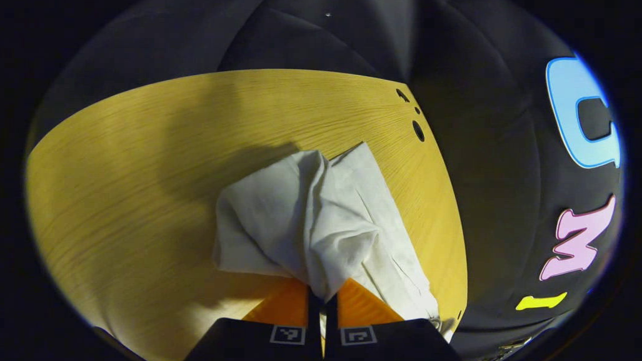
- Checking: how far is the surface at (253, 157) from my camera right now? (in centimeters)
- 13.2 centimeters
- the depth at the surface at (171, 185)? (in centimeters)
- 9.0 centimeters
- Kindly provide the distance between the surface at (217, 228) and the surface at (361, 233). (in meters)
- 0.116 meters
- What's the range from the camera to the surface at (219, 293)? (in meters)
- 0.092 meters
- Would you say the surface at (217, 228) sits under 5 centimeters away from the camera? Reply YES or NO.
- NO
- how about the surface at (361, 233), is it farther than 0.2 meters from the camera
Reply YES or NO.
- NO
